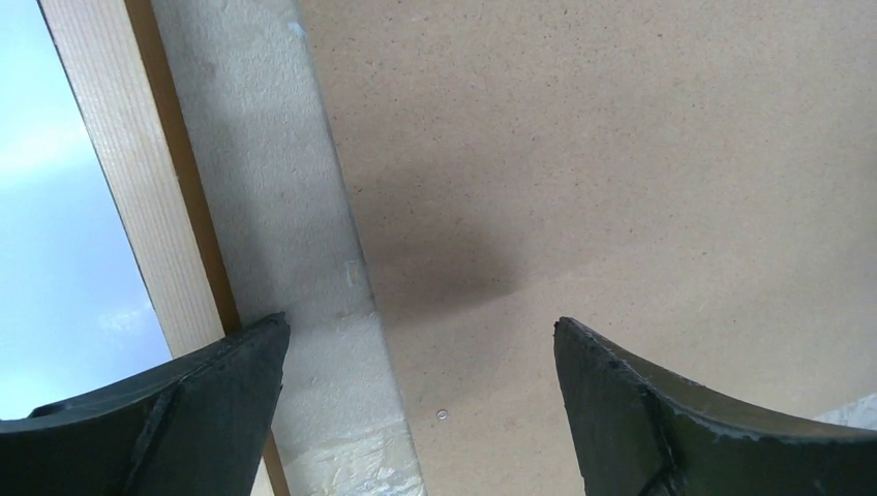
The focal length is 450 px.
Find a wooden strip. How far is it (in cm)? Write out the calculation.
Pixel: (104, 30)
Endpoints: (107, 179), (191, 148)
Apparent size = √((191 − 107)² + (179 − 148)²) = 90 px
Real size ≈ 2.3 cm
Distance from the camera = focal length × real size / apparent size = 450 × 2.3 / 90 = 11.5 cm
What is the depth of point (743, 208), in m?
0.188
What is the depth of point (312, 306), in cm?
15.0
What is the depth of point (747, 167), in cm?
17.9
